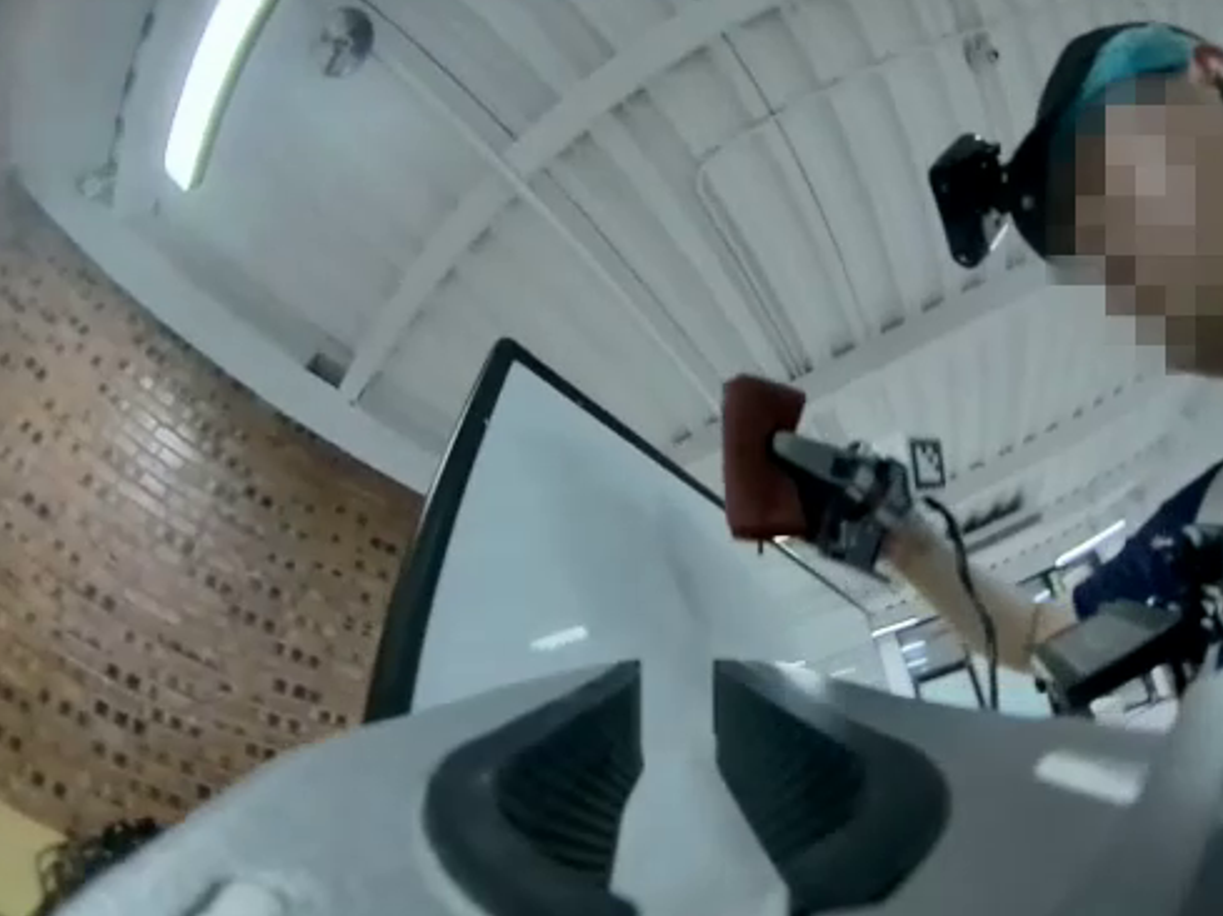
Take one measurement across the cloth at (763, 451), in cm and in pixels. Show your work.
Actual size ≈ 14.7 cm
Opposite edges: (760, 380), (769, 542)
Size in pixels = sqrt((769 - 760)^2 + (542 - 380)^2) = 162 px
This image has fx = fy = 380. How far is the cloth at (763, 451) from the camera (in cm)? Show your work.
Distance from the camera = focal length * actual size / size in pixels = 380 * 14.7 / 162 = 34.5 cm
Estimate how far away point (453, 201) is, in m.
1.069
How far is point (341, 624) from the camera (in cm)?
102.4
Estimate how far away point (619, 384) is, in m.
1.862
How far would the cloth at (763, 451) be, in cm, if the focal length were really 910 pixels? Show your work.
Distance from the camera = focal length * actual size / size in pixels = 910 * 14.7 / 162 = 82.6 cm
